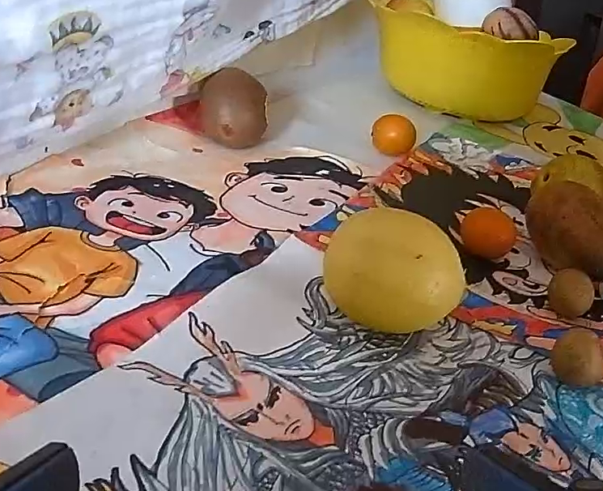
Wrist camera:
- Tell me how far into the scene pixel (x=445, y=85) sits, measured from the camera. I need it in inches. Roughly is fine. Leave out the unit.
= 21
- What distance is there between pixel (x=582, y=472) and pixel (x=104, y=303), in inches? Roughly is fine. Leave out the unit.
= 8
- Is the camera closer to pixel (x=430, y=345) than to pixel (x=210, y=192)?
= yes
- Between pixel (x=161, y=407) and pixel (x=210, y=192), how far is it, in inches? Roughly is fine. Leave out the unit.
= 7
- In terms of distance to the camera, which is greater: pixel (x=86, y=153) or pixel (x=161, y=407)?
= pixel (x=86, y=153)
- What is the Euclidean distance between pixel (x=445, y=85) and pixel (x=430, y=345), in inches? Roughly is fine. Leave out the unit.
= 14
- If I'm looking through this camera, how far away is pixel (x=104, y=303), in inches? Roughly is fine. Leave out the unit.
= 10
